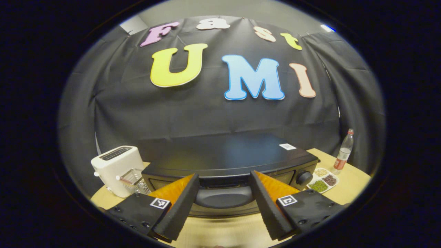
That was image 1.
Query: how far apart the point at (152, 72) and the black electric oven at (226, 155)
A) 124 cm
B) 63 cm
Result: B
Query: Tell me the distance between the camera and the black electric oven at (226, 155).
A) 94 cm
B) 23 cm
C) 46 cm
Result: B
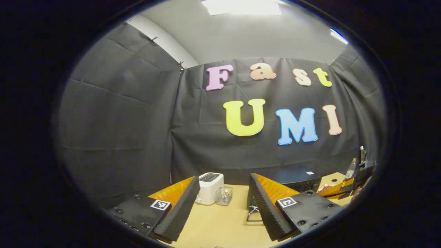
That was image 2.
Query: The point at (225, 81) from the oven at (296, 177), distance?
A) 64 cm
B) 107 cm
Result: B
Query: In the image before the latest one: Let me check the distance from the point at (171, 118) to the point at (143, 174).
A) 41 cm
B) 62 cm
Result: A
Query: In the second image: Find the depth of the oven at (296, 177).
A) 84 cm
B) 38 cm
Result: B
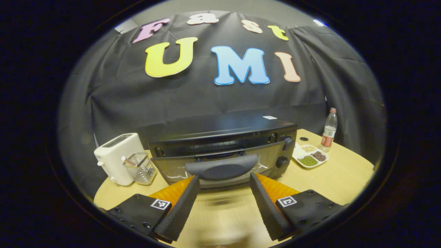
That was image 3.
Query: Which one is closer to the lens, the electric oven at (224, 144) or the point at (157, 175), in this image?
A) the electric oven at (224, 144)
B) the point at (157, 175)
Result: A
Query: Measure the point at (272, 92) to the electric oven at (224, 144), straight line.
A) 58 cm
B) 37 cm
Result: A
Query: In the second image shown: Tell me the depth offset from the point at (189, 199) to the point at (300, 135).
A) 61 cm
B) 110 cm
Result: A
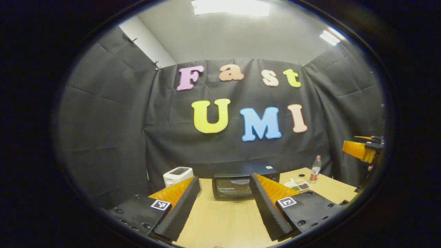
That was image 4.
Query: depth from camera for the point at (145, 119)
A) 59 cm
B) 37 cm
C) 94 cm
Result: C
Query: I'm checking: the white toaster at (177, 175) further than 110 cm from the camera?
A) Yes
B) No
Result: B
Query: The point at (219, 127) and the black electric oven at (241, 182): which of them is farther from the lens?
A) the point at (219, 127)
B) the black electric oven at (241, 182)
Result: A
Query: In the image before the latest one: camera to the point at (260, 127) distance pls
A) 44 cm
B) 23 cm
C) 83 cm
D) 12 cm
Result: B
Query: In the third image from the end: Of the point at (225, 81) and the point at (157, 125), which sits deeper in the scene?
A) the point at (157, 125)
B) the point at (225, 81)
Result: B
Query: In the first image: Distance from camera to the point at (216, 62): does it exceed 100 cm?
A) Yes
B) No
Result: B
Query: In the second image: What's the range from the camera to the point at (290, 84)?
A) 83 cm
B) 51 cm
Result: A
